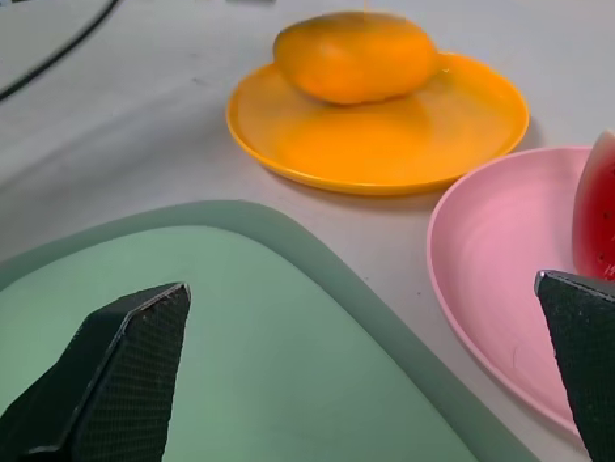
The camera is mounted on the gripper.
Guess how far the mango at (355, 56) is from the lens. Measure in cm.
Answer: Depth: 33.9 cm.
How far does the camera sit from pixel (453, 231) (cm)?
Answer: Around 25.5 cm.
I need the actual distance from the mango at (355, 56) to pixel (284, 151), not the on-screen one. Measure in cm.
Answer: approx 7.6 cm
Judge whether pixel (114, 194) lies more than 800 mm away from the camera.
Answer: no
